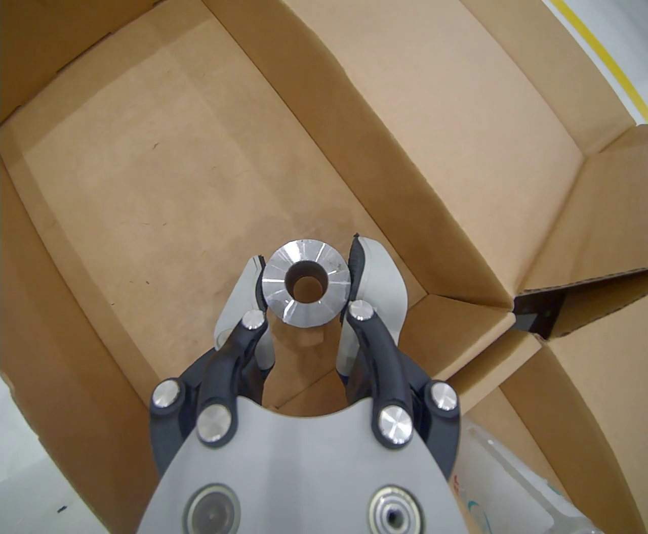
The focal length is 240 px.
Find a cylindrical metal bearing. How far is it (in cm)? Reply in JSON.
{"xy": [280, 297], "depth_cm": 10.8}
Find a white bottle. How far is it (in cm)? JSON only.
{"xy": [504, 497], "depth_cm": 9.3}
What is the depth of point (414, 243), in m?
0.140
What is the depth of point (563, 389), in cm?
10.8
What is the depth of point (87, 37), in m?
0.161
